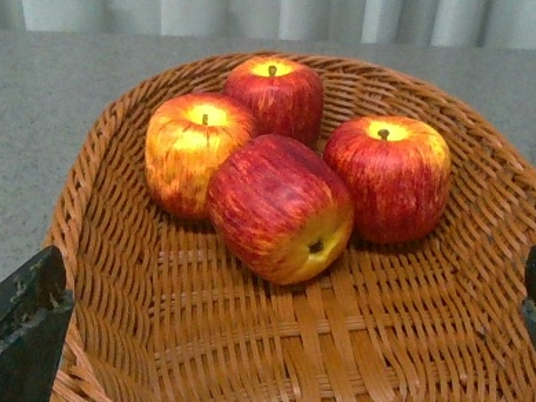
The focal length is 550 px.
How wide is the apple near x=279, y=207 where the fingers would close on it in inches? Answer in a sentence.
In reality, the apple near x=279, y=207 is 2.9 inches wide.
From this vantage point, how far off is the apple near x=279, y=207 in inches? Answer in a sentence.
Seen from the camera, the apple near x=279, y=207 lies at a depth of 10.0 inches.
